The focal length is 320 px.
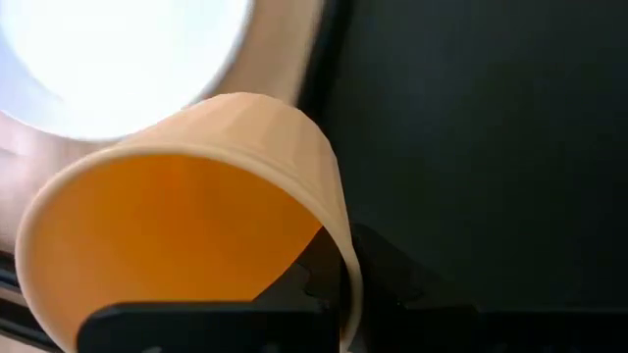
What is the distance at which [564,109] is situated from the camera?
0.814 feet

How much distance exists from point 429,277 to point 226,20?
263mm

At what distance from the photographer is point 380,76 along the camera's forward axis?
0.257 meters

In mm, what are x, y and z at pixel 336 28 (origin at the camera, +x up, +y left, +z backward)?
(114, -15, -240)

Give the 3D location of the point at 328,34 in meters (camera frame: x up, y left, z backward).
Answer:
(0.110, -0.009, -0.240)

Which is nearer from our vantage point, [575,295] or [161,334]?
[161,334]

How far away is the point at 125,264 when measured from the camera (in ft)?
0.384

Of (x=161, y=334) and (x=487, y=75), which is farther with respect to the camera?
(x=487, y=75)

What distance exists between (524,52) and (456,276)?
0.634 feet

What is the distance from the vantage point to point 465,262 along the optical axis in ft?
0.923

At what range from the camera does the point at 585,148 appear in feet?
0.830

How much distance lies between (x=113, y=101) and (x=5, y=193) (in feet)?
0.503

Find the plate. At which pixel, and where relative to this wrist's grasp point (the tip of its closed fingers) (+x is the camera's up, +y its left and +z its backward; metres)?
[129,54], offset (0.127, 0.172, -0.162)

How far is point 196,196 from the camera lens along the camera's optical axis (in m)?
0.152

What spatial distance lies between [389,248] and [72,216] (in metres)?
0.097

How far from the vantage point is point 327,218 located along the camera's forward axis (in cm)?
7.6

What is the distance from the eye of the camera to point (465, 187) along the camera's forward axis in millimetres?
268

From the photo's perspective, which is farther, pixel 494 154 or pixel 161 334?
pixel 494 154
